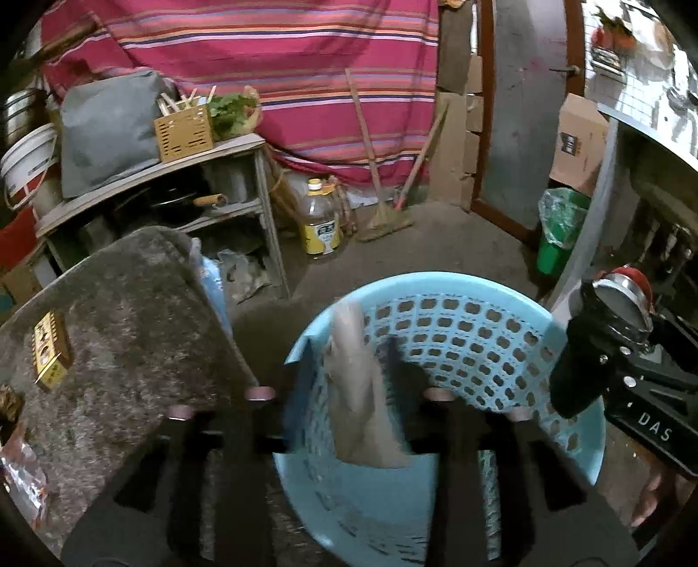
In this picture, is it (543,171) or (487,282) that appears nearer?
(487,282)

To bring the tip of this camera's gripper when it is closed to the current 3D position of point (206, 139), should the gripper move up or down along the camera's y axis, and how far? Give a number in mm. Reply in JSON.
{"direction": "up", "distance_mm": 397}

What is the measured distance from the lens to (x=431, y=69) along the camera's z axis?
3.442 ft

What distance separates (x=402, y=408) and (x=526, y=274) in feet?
4.09

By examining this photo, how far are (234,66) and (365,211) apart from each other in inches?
36.81

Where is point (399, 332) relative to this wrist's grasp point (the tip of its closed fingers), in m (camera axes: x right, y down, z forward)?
(0.051, 0.020, 0.136)

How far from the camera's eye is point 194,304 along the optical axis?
0.837ft

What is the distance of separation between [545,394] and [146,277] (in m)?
0.45

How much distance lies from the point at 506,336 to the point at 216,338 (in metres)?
0.28

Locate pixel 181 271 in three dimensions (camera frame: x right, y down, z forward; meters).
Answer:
(-0.214, -0.008, 0.298)

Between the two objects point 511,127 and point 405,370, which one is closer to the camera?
point 405,370

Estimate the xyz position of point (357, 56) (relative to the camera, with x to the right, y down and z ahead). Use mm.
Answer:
(42, -1016, 923)

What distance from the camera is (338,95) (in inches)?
39.68

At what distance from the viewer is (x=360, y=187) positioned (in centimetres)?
129.3

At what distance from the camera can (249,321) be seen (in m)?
0.89

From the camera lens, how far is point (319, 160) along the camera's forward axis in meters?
1.14

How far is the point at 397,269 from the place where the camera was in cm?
107.0

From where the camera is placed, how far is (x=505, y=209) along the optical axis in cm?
127.8

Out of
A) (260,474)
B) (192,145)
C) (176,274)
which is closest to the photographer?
(260,474)

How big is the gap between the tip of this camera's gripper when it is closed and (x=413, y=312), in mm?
140

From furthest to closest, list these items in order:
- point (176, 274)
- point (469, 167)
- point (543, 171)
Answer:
point (469, 167), point (543, 171), point (176, 274)

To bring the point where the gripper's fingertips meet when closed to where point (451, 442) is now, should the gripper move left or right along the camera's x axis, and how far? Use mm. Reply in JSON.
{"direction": "right", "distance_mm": 26}

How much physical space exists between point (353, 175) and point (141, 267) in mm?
1123

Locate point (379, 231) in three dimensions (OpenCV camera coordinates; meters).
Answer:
(0.142, -0.216, 1.241)

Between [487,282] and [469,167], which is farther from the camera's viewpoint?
[469,167]

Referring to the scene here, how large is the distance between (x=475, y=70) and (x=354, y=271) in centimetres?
126.0

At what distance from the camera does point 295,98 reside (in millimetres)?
931
